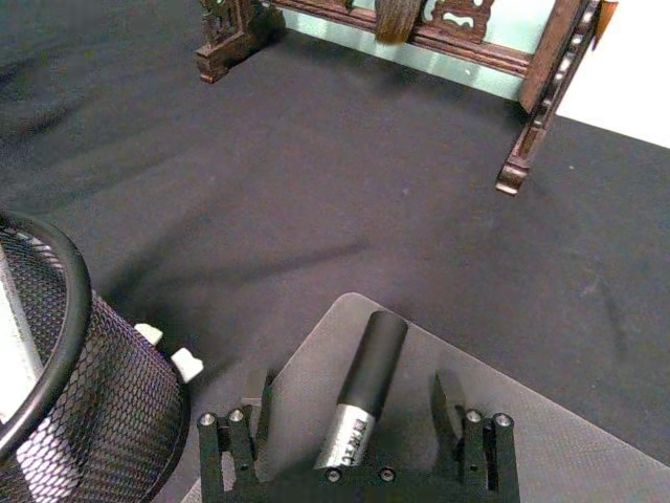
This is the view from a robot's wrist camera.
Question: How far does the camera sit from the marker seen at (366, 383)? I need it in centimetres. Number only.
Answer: 17.2

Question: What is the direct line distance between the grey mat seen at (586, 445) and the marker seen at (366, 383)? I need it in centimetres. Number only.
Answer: 9.5

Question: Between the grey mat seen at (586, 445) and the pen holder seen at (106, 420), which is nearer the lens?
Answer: pen holder

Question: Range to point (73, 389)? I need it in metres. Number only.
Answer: 0.107

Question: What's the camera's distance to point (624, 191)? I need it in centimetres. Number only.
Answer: 25.5

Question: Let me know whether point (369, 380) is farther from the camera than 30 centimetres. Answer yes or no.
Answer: No

